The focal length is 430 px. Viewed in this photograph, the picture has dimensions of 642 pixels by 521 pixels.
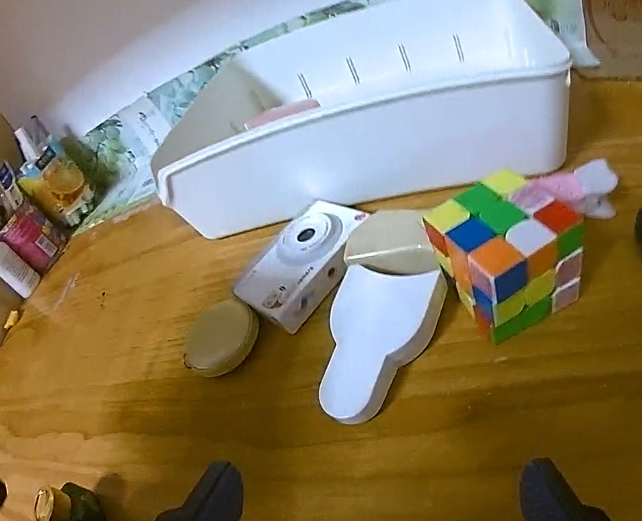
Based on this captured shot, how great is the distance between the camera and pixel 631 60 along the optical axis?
0.33 meters

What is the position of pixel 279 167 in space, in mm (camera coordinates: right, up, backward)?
(-29, 64, -291)

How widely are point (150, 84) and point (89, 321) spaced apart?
1.008ft

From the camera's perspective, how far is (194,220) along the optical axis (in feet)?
1.13

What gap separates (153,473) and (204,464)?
45 mm

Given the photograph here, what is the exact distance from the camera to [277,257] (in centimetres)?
28.4

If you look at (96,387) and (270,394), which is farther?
(96,387)

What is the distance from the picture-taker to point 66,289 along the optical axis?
1.576ft

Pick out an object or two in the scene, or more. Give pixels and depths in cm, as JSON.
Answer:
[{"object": "bin", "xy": [377, 136], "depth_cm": 26.0}]

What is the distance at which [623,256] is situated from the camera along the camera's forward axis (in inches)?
8.01

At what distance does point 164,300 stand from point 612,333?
12.96 inches

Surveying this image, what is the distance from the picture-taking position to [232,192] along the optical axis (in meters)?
0.32

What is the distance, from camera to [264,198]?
12.53 inches

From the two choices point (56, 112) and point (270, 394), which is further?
point (56, 112)

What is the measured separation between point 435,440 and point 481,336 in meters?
0.06

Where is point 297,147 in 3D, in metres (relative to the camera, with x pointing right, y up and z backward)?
(-0.016, 0.074, -0.276)

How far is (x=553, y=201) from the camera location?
0.18 metres

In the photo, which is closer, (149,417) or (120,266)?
(149,417)
